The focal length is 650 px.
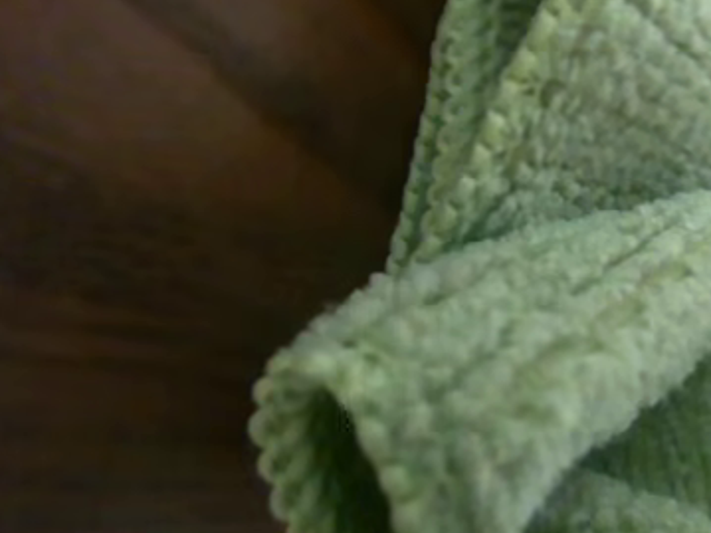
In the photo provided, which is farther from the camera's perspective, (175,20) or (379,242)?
(379,242)

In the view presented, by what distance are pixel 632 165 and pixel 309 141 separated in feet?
0.14

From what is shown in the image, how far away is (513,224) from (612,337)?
1.9cm

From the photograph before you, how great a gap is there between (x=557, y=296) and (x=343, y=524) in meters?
0.03

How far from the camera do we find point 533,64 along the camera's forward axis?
66 millimetres

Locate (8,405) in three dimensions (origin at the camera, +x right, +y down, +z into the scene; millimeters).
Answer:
(-28, 12, 59)

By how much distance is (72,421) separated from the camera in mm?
62

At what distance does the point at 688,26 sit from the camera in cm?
7.3

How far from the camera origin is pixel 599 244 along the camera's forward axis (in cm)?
7.0

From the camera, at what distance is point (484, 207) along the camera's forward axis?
7.0 centimetres

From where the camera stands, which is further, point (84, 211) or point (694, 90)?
point (694, 90)

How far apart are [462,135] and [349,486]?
1.50 inches

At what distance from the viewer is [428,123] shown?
0.07 meters

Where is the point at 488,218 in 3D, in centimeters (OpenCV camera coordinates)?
(1.5, -0.5, 7.1)

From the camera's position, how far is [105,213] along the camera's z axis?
0.06m

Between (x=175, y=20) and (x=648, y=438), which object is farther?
(x=648, y=438)

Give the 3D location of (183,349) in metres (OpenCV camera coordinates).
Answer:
(-0.016, 0.008, 0.066)

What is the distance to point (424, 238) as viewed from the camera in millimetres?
71

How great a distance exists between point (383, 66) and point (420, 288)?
2.3cm

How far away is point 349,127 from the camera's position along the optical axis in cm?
6.6

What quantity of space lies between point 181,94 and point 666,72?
5.6 cm
